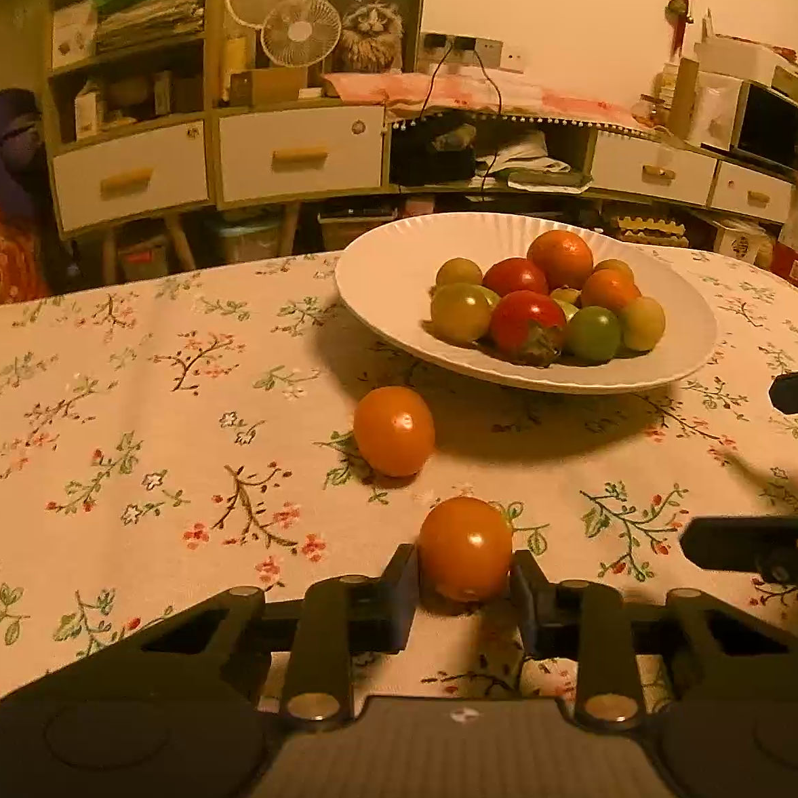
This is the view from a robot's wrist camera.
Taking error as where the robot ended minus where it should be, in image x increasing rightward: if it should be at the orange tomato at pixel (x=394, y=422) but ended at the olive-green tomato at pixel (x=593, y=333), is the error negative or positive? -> positive
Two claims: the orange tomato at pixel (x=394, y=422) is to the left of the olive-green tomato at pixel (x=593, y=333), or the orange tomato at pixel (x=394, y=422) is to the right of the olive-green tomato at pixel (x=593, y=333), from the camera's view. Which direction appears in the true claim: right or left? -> left
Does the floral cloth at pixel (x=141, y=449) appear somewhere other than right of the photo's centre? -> yes
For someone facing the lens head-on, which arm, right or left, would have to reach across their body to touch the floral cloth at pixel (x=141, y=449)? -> left
